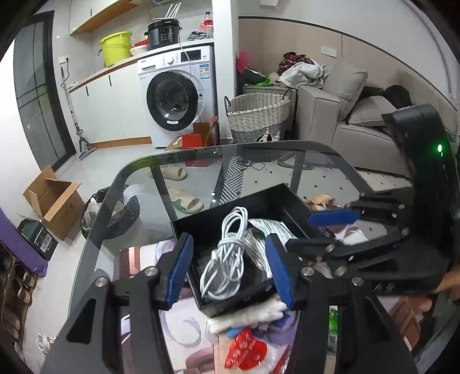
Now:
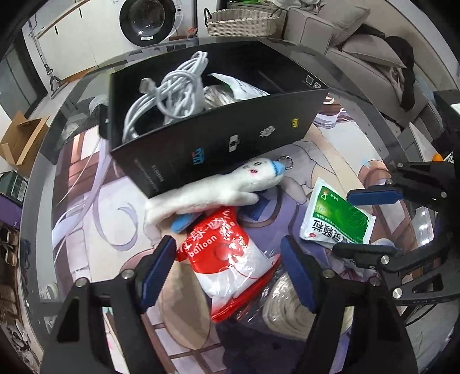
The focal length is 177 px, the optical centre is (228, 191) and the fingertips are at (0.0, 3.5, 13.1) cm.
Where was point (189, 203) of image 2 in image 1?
[239, 323]
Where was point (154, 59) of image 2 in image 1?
[204, 213]
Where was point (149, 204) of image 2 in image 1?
[211, 321]
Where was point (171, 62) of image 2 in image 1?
[215, 213]
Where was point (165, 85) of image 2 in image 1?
[221, 250]
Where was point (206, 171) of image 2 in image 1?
[249, 301]
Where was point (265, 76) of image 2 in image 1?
[288, 213]
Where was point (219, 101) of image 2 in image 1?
[256, 246]
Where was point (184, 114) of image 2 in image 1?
[237, 274]
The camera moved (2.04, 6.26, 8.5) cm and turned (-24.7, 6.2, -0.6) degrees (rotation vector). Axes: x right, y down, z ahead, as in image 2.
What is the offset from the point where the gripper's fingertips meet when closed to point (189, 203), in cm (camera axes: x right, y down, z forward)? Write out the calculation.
Match in image 1: (239, 323)
Lens distortion: too large to triangulate
Estimated depth ≈ 12.0 cm
Right of the camera ≈ -2.8 cm
Down from the camera ≈ 0.8 cm
Offset = (right, down, depth) - fingertips = (-2.8, 0.8, 12.0) - (0.0, 3.5, 13.1) = (-2.8, -2.7, -1.1) cm
Would the fingertips close on that exact spot? no
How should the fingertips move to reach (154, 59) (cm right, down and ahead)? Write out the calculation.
Match in image 1: (204, 213)
Lens distortion: too large to triangulate
Estimated depth ≈ 12.9 cm
Right of the camera ≈ -7.5 cm
Down from the camera ≈ -13.2 cm
Offset = (right, down, depth) - fingertips = (-7.5, -13.2, 12.9) - (0.0, 3.5, 13.1) = (-7.5, -16.7, -0.2) cm
Would the fingertips close on that exact spot? no
